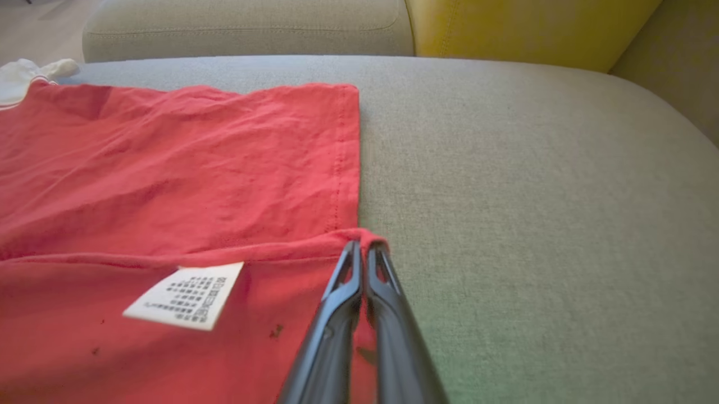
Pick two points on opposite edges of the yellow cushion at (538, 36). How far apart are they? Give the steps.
Real size ~ 31.7 cm
Opposite edges: (414, 36), (633, 36)
Apparent size = 633 - 414 = 219 px
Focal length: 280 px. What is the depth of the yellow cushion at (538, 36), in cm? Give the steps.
Depth = focal length * real size / apparent size = 280 * 31.7 / 219 = 40.5 cm
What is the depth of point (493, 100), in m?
0.24
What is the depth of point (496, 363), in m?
0.13
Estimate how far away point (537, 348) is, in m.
0.14
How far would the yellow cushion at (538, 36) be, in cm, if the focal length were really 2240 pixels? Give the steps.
Depth = focal length * real size / apparent size = 2240 * 31.7 / 219 = 324.2 cm
